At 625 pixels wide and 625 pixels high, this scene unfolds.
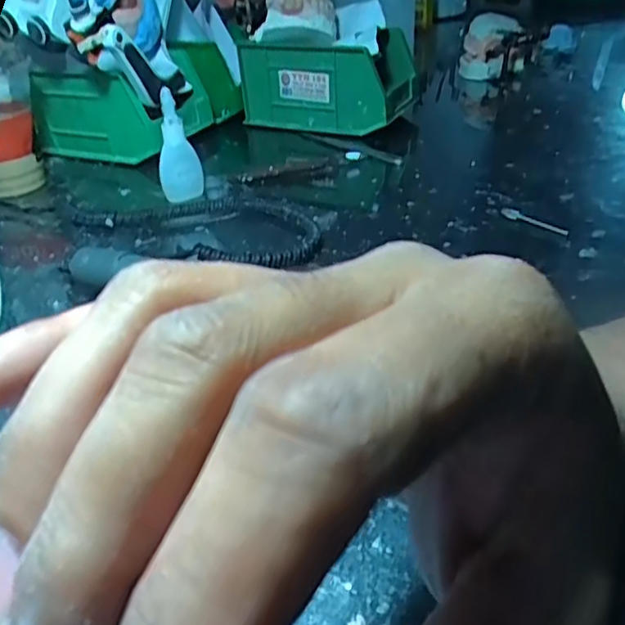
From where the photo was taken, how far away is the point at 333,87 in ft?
2.059

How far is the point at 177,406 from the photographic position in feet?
0.244

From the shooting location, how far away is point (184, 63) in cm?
62.1

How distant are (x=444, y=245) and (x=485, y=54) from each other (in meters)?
0.530

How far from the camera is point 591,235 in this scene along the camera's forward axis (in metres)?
0.413

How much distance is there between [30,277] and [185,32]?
1.364 feet

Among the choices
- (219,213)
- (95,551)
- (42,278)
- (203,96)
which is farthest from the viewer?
(203,96)

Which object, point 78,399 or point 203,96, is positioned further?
point 203,96

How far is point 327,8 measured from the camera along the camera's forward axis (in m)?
0.643

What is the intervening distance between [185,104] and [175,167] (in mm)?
161

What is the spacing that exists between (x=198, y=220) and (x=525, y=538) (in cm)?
41.2

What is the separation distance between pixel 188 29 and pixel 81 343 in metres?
0.703

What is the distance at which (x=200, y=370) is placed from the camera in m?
0.076

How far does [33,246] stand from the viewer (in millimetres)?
462

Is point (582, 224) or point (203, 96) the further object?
point (203, 96)

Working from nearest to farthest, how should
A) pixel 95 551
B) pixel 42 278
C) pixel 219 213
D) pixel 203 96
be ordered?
pixel 95 551 < pixel 42 278 < pixel 219 213 < pixel 203 96

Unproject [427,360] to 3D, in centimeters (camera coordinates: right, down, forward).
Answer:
(1.6, 0.7, 8.4)

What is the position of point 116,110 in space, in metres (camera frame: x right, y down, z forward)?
(-0.183, -0.190, 0.569)

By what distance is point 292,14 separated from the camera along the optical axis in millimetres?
639

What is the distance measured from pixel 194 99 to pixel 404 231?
0.979 feet

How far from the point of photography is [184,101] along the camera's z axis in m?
0.637

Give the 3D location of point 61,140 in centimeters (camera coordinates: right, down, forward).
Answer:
(-25.8, -17.8, 62.7)

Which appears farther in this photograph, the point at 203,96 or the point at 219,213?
the point at 203,96
